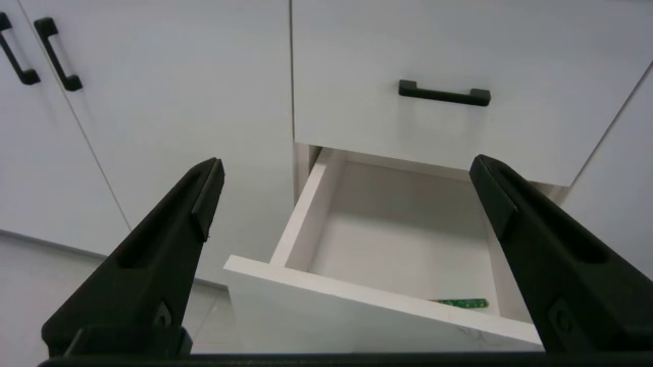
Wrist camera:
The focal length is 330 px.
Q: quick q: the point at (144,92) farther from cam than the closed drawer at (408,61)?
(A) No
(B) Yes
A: (B) Yes
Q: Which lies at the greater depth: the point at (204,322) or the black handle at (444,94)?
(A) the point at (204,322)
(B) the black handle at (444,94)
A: (A) the point at (204,322)
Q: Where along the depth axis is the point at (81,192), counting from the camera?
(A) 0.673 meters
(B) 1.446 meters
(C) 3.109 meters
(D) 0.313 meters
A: (A) 0.673 meters
